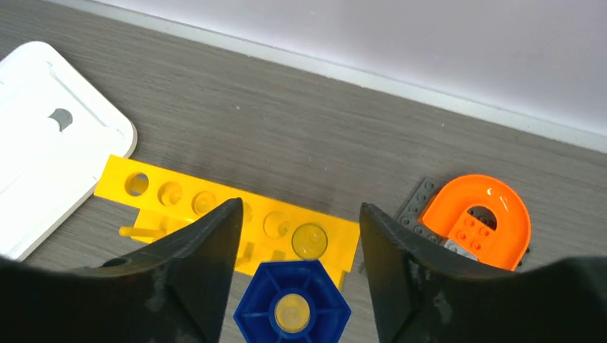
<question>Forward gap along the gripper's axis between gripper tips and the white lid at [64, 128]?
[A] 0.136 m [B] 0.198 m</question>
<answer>[B] 0.198 m</answer>
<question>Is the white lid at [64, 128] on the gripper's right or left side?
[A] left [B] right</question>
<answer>[A] left</answer>
